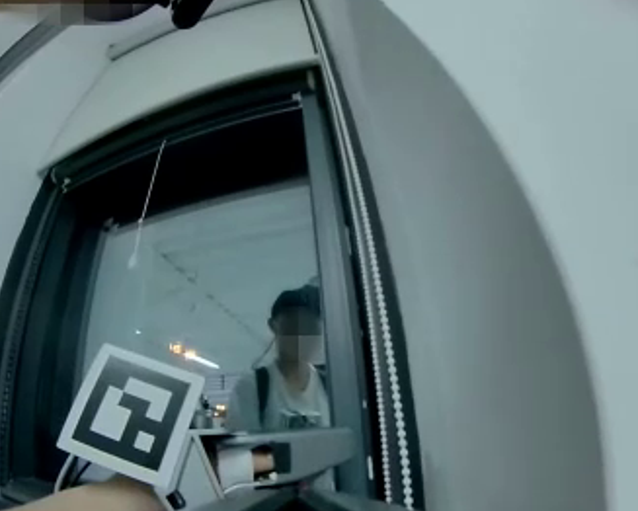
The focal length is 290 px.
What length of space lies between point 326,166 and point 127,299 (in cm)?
57.7

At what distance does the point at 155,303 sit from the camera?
0.645 metres

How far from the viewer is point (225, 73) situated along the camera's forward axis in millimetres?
616

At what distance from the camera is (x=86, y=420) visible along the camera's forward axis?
0.110 meters

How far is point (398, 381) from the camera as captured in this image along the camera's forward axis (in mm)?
259

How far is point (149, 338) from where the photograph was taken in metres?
0.600

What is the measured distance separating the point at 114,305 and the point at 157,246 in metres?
0.190

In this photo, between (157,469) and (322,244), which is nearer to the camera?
(157,469)

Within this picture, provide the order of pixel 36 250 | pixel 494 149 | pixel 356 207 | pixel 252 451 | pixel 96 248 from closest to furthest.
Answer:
pixel 494 149 → pixel 252 451 → pixel 356 207 → pixel 36 250 → pixel 96 248

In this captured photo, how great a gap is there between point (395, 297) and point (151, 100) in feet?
2.292

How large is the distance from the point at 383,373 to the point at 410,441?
0.230 feet

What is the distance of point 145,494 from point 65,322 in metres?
0.690

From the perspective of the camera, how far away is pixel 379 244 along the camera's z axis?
342mm

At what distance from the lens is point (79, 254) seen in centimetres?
66.1

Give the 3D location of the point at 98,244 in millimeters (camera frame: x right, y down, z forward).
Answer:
(-623, -64, 737)

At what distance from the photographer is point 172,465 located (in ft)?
0.361

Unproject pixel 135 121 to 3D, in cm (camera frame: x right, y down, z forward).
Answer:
(-40.5, -32.7, 61.4)

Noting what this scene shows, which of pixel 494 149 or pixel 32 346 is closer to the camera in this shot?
pixel 494 149

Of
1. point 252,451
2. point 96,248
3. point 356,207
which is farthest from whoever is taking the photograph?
point 96,248

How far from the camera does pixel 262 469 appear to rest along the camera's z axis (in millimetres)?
141

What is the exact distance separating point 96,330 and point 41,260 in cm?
22.2

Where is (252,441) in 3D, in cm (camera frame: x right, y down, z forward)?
(-3.9, 10.8, 14.6)

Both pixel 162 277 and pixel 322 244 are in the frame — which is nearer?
pixel 322 244
